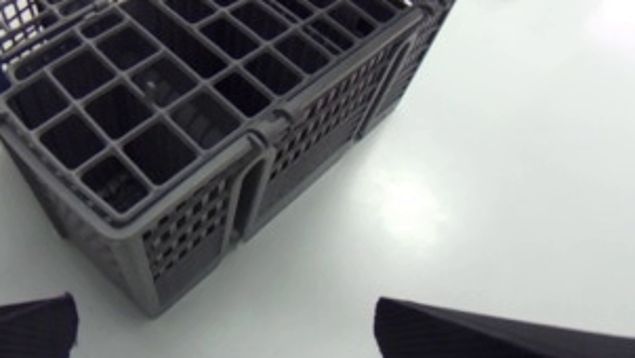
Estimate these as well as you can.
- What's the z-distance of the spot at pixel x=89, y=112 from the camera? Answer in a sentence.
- The range from the camera to the spot at pixel x=89, y=112 is 12.9 centimeters.
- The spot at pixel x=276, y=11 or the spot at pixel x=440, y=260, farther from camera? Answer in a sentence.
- When the spot at pixel x=276, y=11 and the spot at pixel x=440, y=260 are compared by camera distance, the farther is the spot at pixel x=440, y=260.
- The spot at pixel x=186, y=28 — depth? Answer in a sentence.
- The distance between the lens and the spot at pixel x=186, y=28 is 15.1 centimeters.
